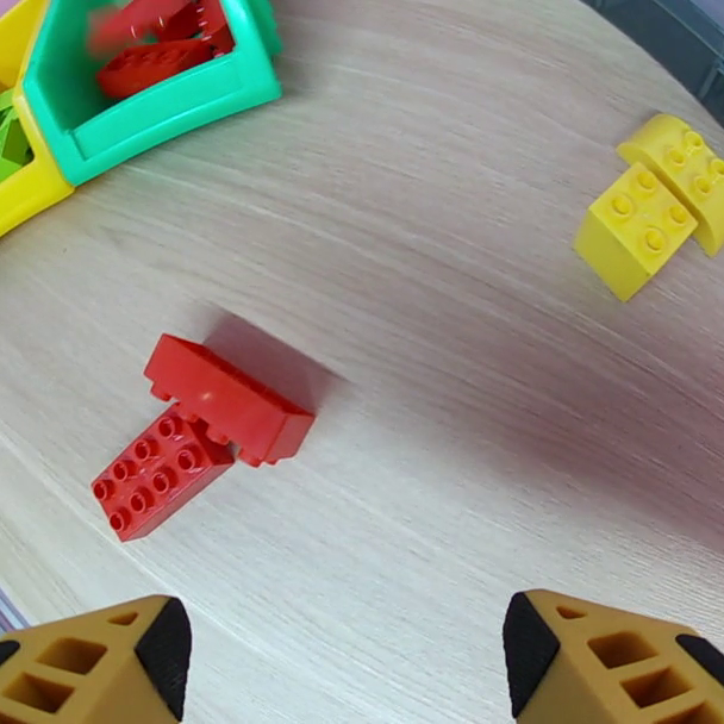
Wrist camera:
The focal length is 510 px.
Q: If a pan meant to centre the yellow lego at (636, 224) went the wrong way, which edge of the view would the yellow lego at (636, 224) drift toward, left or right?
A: right
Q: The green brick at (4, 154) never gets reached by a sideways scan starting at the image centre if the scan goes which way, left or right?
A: right
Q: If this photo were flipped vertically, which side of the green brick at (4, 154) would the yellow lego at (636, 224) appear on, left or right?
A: right
